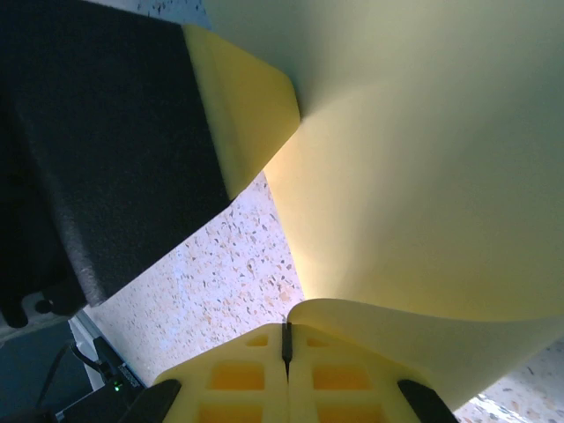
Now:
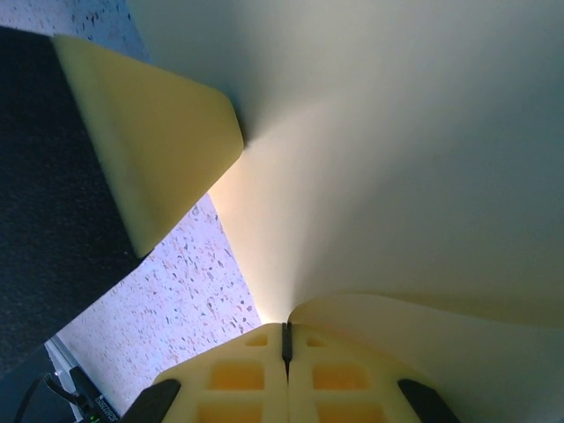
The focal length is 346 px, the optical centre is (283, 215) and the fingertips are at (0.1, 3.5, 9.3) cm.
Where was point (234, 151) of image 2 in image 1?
[293, 124]
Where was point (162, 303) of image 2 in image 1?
[201, 268]
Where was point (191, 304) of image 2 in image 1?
[231, 267]
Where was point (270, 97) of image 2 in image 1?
[324, 79]
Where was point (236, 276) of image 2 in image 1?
[279, 238]
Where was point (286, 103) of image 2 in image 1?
[339, 87]
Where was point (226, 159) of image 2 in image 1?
[286, 130]
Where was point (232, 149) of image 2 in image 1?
[290, 124]
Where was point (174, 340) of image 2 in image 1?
[209, 302]
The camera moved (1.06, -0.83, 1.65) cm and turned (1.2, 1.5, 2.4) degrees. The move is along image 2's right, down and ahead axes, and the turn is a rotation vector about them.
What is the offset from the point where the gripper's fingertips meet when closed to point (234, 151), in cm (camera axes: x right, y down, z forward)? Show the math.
Same point in image 1: (293, 124)
Lens distortion: small
Without the rotation = (293, 124) rotated by (-1.2, -1.5, -2.4) degrees = (280, 132)
Parallax in x = 280 - 234 = 46 px
Pixels from centre = 280 - 283 = -3 px
Depth = (focal length * move right - pixels from centre * move ahead) / parallax = (346 * 1.06 - (-3) * 1.65) / 46 = (366.76 - (-4.95)) / 46 = 371.71 / 46 = 8.1 cm
Right of the camera = (x - centre x) * depth / focal length = (234 - 283) * 8.1 / 346 = -1.1 cm
Down from the camera = (y - centre y) * depth / focal length = (151 - 215) * 8.1 / 346 = -1.5 cm
Offset = (right, down, depth) - fingertips = (-1.1, -1.5, 8.1) - (0.1, 3.5, 9.3) = (-1.2, -5.0, -1.2) cm
If I closed now, would that point be between the fingertips? no
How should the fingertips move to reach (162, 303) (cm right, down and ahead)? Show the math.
Same point in image 1: (201, 268)
Lens distortion: small
Without the rotation = (201, 268) rotated by (-1.2, -1.5, -2.4) degrees = (194, 279)
Parallax in x = 194 - 162 = 32 px
Pixels from centre = 194 - 283 = -89 px
Depth = (focal length * move right - pixels from centre * move ahead) / parallax = (346 * 1.06 - (-89) * 1.65) / 32 = (366.76 - (-146.85)) / 32 = 513.61 / 32 = 16.1 cm
Right of the camera = (x - centre x) * depth / focal length = (162 - 283) * 16.1 / 346 = -5.6 cm
Down from the camera = (y - centre y) * depth / focal length = (303 - 215) * 16.1 / 346 = 4.1 cm
Offset = (right, down, depth) - fingertips = (-5.6, 4.1, 16.1) - (0.1, 3.5, 9.3) = (-5.7, 0.6, 6.8) cm
If I closed now, would that point be between the fingertips? no
